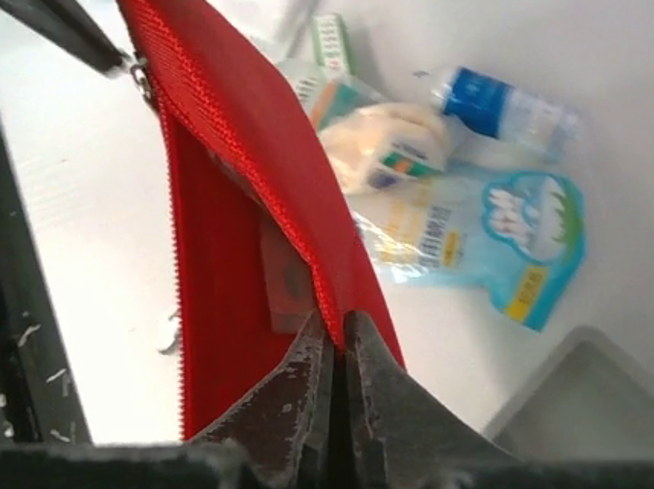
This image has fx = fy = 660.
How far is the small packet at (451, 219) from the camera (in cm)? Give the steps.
Real size ≈ 12.1 cm
Edge pixels: (372, 192), (579, 263)
Apparent size = sqrt((579 - 372)^2 + (263 - 192)^2) = 219 px
Depth = focal length * real size / apparent size = 660 * 12.1 / 219 = 36.5 cm
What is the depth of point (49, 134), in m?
0.413
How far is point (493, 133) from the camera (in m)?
0.378
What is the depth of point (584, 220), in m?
0.381
